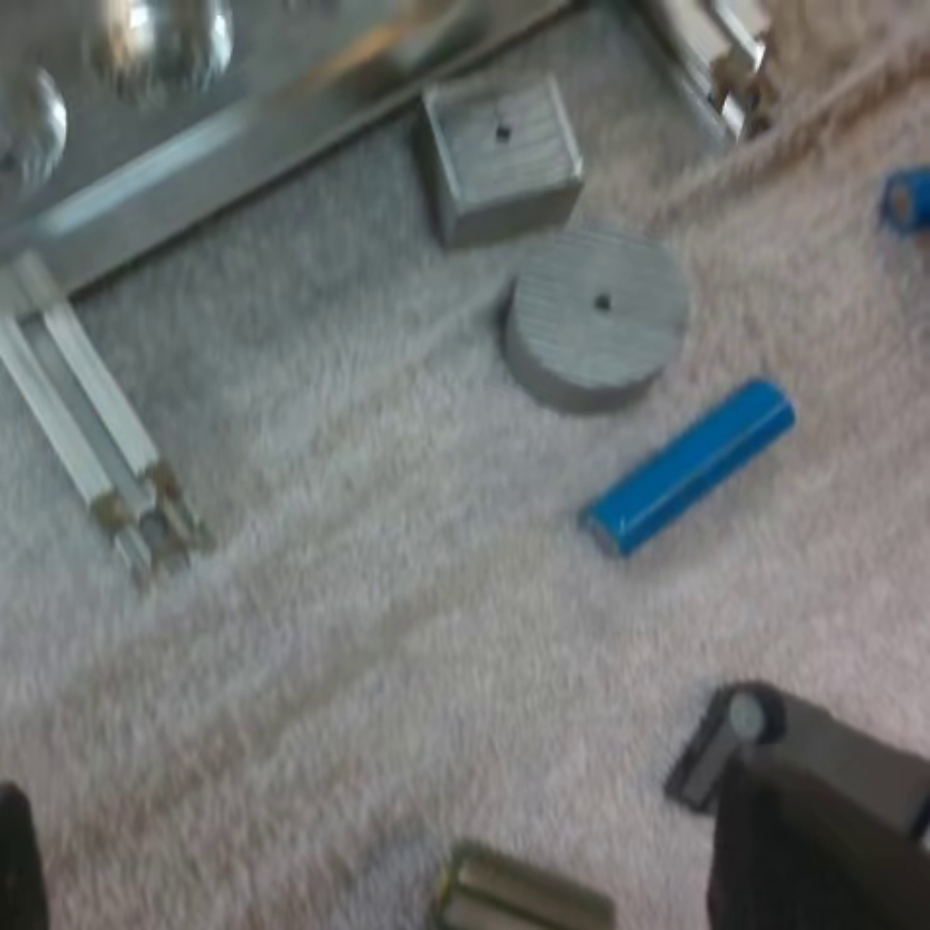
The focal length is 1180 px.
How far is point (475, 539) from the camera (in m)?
0.348
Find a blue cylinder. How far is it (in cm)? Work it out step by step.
Location: (712, 450)
Edges: (597, 539), (785, 393)
Apparent span = √((785 − 597)² + (539 − 393)²) = 238 px
Physical span ≈ 6.8 cm
Depth = focal length × physical span / apparent span = 1180 × 6.8 / 238 = 33.7 cm
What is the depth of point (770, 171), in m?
0.373
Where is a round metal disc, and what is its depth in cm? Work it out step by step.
Location: (601, 295)
Edges: (577, 412), (617, 234)
Apparent span = √((617 − 577)² + (412 − 234)²) = 182 px
Physical span ≈ 5.2 cm
Depth = focal length × physical span / apparent span = 1180 × 5.2 / 182 = 33.7 cm
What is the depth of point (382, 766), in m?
0.333
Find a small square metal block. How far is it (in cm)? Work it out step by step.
Location: (506, 169)
Edges: (482, 78), (520, 233)
Apparent span = √((520 − 482)² + (233 − 78)²) = 160 px
Physical span ≈ 4.6 cm
Depth = focal length × physical span / apparent span = 1180 × 4.6 / 160 = 33.9 cm
